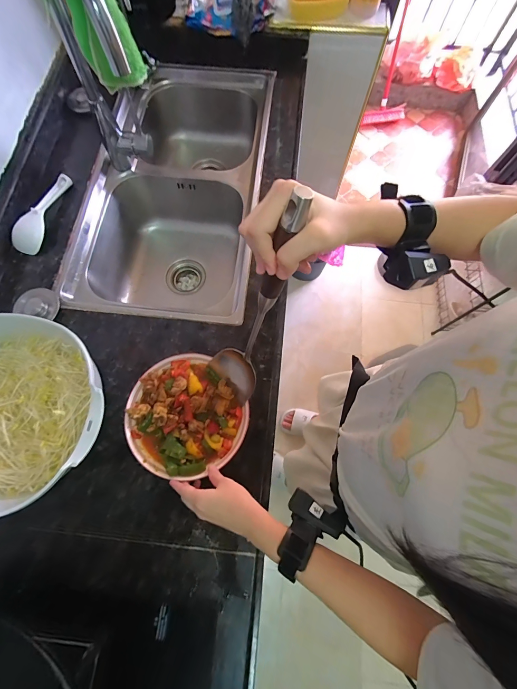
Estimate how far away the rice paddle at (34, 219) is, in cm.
63.5
